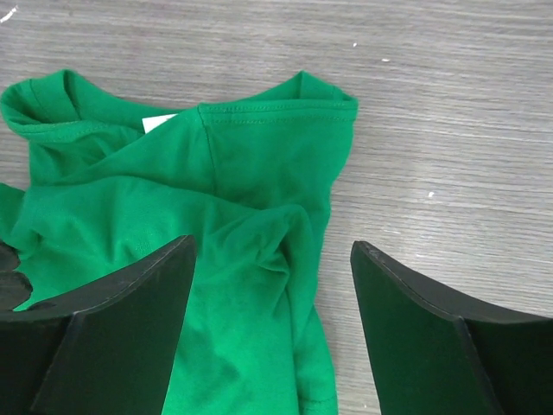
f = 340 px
Question: Fingertips to the white tag seen at (150, 123), what's the distance?
Answer: 116 mm

Question: How much further along its pointing direction must the tool tip go to reach the level of the green cloth seen at (237, 175)?
Answer: 67 mm

Question: Do we move right or left to line up with the green cloth seen at (237, 175)?
Answer: Left

